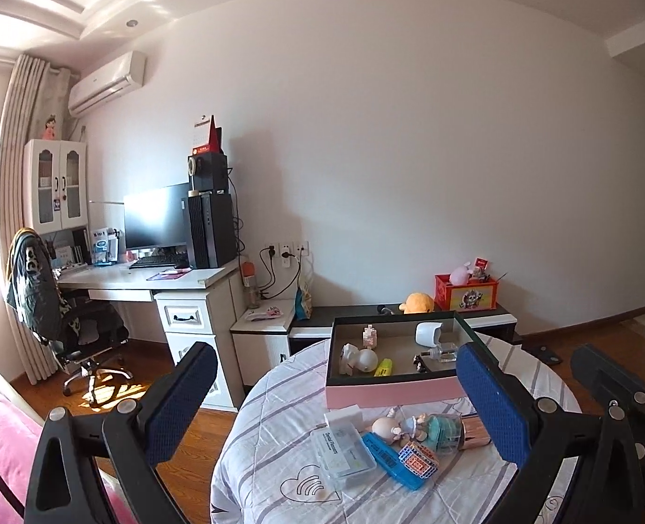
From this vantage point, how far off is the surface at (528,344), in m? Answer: ~1.615 metres
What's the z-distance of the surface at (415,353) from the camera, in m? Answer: ~0.548 metres
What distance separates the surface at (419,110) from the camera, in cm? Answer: ~145.8 centimetres
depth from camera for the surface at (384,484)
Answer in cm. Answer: ~26.0 centimetres
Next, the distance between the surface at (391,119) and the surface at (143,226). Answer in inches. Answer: ~64.5 inches
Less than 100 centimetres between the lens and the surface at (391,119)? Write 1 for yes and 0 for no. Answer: 0
